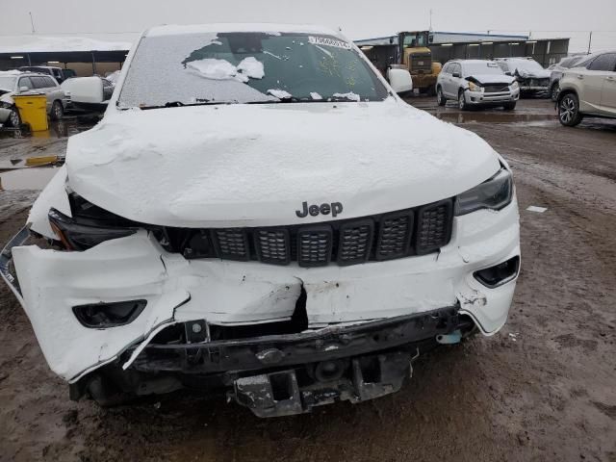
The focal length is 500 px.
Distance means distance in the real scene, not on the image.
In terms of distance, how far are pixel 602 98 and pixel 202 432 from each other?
11556 mm

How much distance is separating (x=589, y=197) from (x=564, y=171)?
1.58 metres

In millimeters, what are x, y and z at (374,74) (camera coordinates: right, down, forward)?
(496, -1159, 3742)

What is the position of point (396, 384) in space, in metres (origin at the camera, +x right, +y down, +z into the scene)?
(0.37, 0.64, 2.10)

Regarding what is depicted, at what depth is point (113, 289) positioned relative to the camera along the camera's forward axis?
6.15ft

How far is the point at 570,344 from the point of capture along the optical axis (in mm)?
2992

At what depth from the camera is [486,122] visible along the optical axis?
13773 millimetres

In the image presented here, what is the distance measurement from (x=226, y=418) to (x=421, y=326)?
1.08 m

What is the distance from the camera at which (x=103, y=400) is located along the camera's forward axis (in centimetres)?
216

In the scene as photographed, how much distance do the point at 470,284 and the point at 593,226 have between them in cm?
358

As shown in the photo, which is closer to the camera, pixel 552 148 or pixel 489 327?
pixel 489 327

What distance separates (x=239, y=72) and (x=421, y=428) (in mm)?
2426

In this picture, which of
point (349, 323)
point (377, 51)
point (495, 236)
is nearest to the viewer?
point (349, 323)

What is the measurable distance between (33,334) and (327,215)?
2383mm

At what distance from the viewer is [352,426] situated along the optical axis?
2367mm

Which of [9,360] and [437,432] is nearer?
[437,432]

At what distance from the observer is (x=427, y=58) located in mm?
26312

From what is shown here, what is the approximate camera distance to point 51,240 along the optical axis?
2.34 metres

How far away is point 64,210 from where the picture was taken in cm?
205

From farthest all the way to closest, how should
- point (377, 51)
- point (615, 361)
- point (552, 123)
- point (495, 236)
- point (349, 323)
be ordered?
1. point (377, 51)
2. point (552, 123)
3. point (615, 361)
4. point (495, 236)
5. point (349, 323)

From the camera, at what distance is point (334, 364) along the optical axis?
2.04 metres

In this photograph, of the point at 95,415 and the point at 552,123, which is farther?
the point at 552,123

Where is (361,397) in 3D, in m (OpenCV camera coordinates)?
(0.22, 0.68, 2.05)
